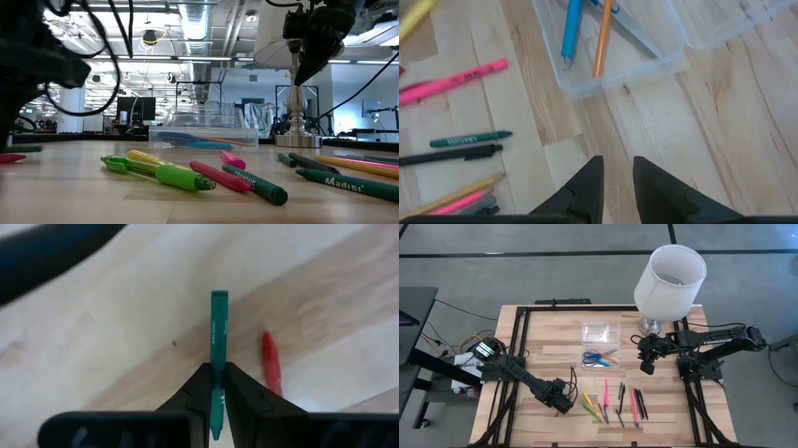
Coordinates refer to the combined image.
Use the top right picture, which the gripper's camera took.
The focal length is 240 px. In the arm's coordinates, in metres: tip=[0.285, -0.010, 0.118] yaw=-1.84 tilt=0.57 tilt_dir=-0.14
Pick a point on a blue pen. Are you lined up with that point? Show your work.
Blue pen: pixel (572, 22)
Going straight down, the gripper lands at: (617, 171)
Error right in the image ≈ -0.047 m
Error up in the image ≈ 0.159 m
Image right, in the arm's axes = (cos(yaw), sin(yaw)) = (cos(-1.84), sin(-1.84)) = (-0.266, -0.964)
Image up, in the arm's axes = (-sin(yaw), cos(yaw)) = (0.964, -0.266)
Move = error right · image right + error up · image up = -0.047 · (-0.266, -0.964) + 0.159 · (0.964, -0.266) = (0.166, 0.003) m
Goal = tip + move = (0.285, -0.010) + (0.166, 0.003) = (0.451, -0.007) m
Distance to move = √(0.166² + 0.003²) = 0.166 m
Lined up (within 0.02 m)? 0.166 ≥ 0.02, so no
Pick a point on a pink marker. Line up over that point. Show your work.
Pink marker: pixel (451, 82)
Going straight down, the gripper lands at: (617, 171)
Error right in the image ≈ -0.183 m
Error up in the image ≈ 0.094 m
Image right, in the arm's axes = (cos(yaw), sin(yaw)) = (cos(-1.84), sin(-1.84)) = (-0.266, -0.964)
Image up, in the arm's axes = (-sin(yaw), cos(yaw)) = (0.964, -0.266)
Move = error right · image right + error up · image up = -0.183 · (-0.266, -0.964) + 0.094 · (0.964, -0.266) = (0.139, 0.151) m
Goal = tip + move = (0.285, -0.010) + (0.139, 0.151) = (0.424, 0.141) m
Distance to move = √(0.139² + 0.151²) = 0.205 m
Lined up before the move (within 0.02 m)? 0.205 ≥ 0.02, so no
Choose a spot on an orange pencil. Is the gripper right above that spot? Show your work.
Orange pencil: pixel (604, 32)
Going straight down, the gripper lands at: (617, 171)
Error right in the image ≈ -0.013 m
Error up in the image ≈ 0.148 m
Image right, in the arm's axes = (cos(yaw), sin(yaw)) = (cos(-1.84), sin(-1.84)) = (-0.266, -0.964)
Image up, in the arm's axes = (-sin(yaw), cos(yaw)) = (0.964, -0.266)
Move = error right · image right + error up · image up = -0.013 · (-0.266, -0.964) + 0.148 · (0.964, -0.266) = (0.146, -0.027) m
Goal = tip + move = (0.285, -0.010) + (0.146, -0.027) = (0.431, -0.037) m
Distance to move = √(0.146² + (-0.027)²) = 0.148 m
Lined up (within 0.02 m)? 0.148 ≥ 0.02, so no
